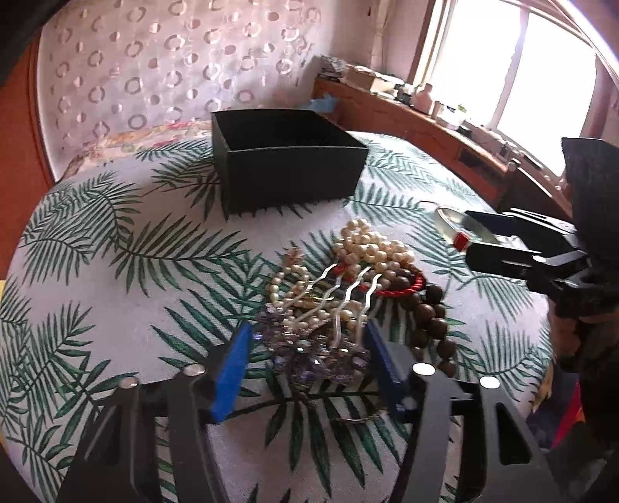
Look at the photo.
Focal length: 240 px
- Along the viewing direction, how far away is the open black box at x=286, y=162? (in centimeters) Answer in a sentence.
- The camera is separated from the open black box at x=286, y=162 by 17cm.
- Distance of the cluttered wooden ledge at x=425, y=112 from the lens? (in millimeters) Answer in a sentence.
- Along the camera's viewing axis, the cluttered wooden ledge at x=425, y=112 is 1272mm out.
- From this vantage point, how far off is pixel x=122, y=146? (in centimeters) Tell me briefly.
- In this image, the depth of pixel x=122, y=146 is roughly 79cm.
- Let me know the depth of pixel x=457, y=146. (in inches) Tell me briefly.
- The distance between the lens and pixel x=457, y=146 is 40in.
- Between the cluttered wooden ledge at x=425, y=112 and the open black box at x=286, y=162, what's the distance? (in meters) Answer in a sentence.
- The distance separating the cluttered wooden ledge at x=425, y=112 and the open black box at x=286, y=162 is roughly 1.69m.
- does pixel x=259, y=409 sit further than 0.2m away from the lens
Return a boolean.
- False
